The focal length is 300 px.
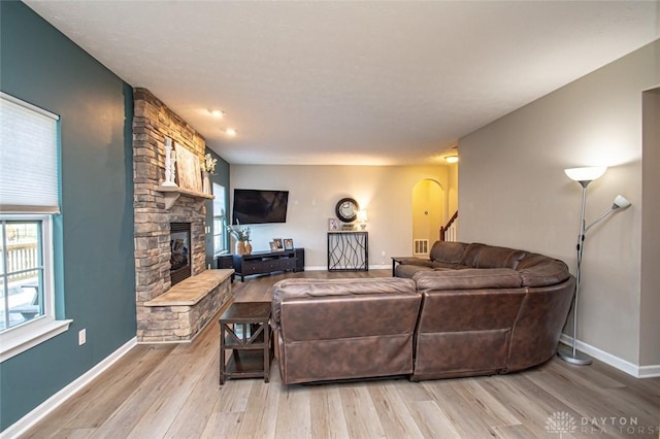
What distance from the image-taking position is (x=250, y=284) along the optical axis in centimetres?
605

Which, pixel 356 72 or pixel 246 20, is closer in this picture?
pixel 246 20

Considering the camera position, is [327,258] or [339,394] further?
[327,258]

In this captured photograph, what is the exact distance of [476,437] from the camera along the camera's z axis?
1.84 metres

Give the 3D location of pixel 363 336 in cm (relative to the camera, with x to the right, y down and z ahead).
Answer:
(25, 88, 226)

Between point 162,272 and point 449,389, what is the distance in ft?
10.3

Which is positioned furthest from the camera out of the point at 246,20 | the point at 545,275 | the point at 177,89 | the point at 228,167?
the point at 228,167

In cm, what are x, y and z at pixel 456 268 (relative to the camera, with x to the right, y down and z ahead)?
(196, 76, 469)

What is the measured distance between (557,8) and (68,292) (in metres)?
3.95

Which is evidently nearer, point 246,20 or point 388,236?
point 246,20

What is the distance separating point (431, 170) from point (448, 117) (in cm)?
386

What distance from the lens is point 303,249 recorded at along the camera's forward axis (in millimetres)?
7527

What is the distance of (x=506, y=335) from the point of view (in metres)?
2.42

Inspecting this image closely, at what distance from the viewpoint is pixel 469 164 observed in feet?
16.3

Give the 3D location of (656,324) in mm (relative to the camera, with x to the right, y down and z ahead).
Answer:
(2697, 865, 2494)

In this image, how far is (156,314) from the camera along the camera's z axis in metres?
3.22

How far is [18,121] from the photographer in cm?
187

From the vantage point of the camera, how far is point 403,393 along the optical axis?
2.29m

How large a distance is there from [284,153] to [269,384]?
4658mm

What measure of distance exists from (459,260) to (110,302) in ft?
15.0

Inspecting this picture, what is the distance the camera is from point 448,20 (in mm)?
2029

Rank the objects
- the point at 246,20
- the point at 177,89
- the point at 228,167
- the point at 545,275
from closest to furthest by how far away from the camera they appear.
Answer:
1. the point at 246,20
2. the point at 545,275
3. the point at 177,89
4. the point at 228,167

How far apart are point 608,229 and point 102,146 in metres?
4.60
